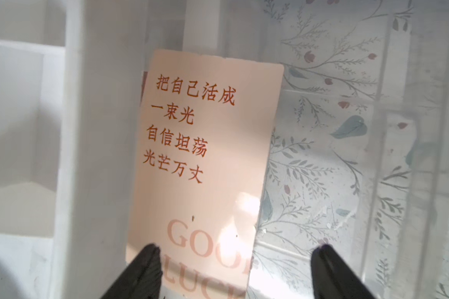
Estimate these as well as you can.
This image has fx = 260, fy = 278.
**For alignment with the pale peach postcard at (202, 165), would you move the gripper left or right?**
Left

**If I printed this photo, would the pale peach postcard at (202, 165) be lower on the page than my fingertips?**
No

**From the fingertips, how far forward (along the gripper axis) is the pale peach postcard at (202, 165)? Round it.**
6 cm

